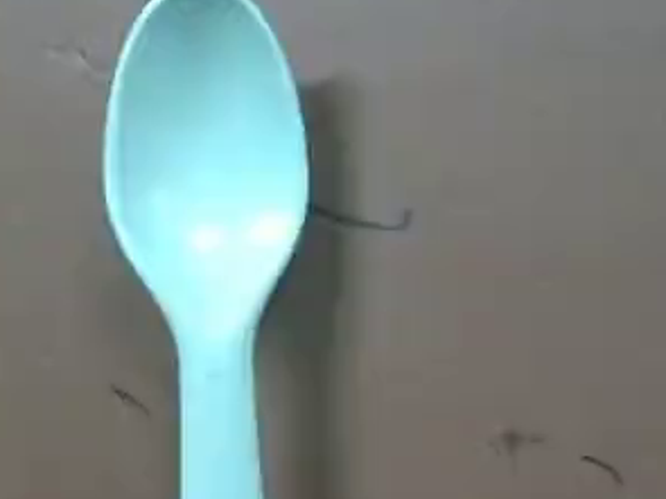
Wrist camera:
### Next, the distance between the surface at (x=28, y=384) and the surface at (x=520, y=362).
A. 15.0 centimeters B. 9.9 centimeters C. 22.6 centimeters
B

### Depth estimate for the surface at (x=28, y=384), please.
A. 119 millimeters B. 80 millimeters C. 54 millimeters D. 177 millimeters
D

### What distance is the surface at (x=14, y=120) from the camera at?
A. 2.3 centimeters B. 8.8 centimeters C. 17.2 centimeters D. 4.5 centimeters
C

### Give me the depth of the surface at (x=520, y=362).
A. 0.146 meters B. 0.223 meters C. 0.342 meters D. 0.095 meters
A

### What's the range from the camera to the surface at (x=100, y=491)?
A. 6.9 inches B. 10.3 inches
A

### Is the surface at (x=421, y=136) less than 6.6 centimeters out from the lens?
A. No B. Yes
A

